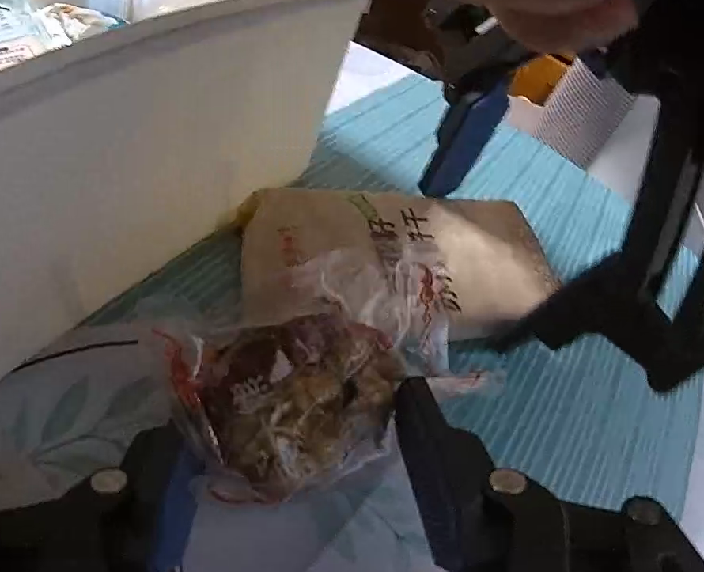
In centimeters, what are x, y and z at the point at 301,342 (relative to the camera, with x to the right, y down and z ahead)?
(-1.2, 1.4, 11.8)

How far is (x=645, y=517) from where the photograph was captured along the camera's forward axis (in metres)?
0.069

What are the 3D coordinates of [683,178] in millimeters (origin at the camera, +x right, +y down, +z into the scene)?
(86, -26, 102)

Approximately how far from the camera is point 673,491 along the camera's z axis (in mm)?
147

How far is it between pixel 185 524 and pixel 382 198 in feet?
0.435

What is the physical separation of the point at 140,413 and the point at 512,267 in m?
0.138

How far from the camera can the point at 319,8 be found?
0.120 metres

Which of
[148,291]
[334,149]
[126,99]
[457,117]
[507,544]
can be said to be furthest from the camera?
[334,149]

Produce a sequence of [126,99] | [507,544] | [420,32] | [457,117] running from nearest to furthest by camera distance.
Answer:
[507,544] < [126,99] < [457,117] < [420,32]

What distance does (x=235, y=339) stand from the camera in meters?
0.115

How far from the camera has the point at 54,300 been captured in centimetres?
11.0

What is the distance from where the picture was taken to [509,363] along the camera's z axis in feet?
0.545

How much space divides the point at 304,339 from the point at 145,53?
2.98 inches

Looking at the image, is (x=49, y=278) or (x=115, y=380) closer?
(x=49, y=278)

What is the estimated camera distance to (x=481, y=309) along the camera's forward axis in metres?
0.163

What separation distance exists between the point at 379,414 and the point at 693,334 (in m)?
0.089

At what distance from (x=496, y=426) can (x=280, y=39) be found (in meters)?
0.133

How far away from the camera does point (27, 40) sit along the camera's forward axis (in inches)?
6.78

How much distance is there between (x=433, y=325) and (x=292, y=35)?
0.317 feet

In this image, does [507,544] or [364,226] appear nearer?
[507,544]

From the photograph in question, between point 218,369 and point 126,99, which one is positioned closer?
point 126,99

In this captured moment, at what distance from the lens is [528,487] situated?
0.256 feet

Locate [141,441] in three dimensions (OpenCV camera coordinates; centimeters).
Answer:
(-4.4, 3.3, 9.2)
